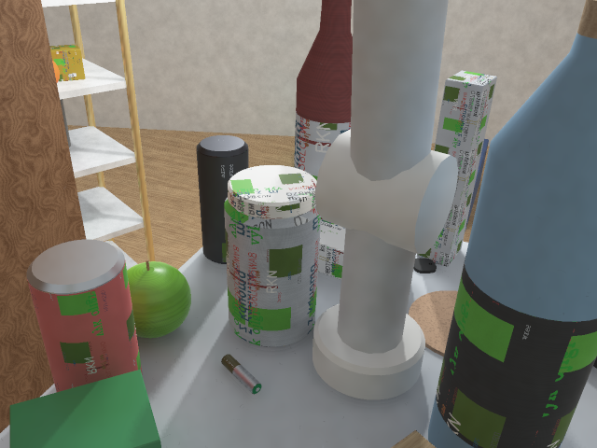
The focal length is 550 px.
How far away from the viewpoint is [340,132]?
582 mm

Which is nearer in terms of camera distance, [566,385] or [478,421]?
[566,385]

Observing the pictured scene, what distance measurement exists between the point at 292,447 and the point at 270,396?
5.2 centimetres

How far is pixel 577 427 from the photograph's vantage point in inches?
16.81

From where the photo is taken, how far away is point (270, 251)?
437 millimetres

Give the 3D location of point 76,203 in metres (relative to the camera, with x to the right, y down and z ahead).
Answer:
(-0.370, -0.033, 0.911)

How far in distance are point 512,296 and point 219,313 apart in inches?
12.11

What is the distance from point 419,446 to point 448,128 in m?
0.32

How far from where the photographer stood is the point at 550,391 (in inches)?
12.67

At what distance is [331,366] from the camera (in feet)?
1.45

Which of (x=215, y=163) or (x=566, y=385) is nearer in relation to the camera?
(x=566, y=385)

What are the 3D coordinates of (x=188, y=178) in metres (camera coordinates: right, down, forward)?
(-0.549, -0.227, 2.747)

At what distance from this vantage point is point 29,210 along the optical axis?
822 mm

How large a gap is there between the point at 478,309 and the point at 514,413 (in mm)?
71

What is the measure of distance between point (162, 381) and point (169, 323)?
49mm

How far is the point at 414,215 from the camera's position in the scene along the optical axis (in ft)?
1.16

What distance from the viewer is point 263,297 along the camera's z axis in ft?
1.51

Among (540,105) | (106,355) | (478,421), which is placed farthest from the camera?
(106,355)

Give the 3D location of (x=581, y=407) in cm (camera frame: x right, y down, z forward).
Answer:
(23.0, 14.9, 44.5)

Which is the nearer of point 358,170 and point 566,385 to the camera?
point 566,385

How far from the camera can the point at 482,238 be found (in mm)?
311

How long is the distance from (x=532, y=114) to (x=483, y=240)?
0.07m

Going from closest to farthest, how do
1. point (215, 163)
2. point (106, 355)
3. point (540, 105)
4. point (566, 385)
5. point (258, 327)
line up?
point (540, 105)
point (566, 385)
point (106, 355)
point (258, 327)
point (215, 163)
